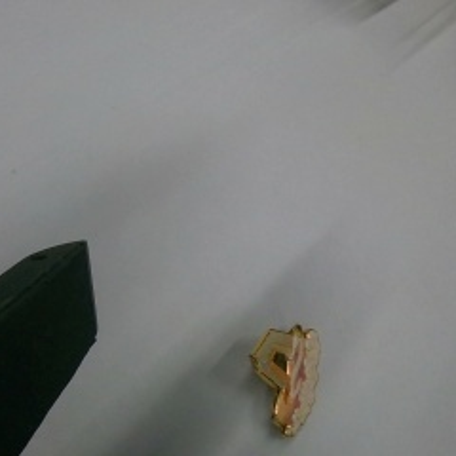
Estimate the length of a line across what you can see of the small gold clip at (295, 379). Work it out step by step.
Actual size ≈ 3.2 cm
Edges: (278, 330), (308, 415)
Size in the image = sqrt((308 - 278)^2 + (415 - 330)^2) = 90 px
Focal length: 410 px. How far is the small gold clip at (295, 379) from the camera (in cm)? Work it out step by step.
Depth = focal length * actual size / size in the image = 410 * 3.2 / 90 = 14.6 cm
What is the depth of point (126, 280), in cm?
15.7
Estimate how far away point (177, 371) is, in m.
0.15
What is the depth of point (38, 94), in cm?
18.3
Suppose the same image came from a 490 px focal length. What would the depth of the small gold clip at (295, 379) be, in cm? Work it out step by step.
Depth = focal length * actual size / size in the image = 490 * 3.2 / 90 = 17.4 cm
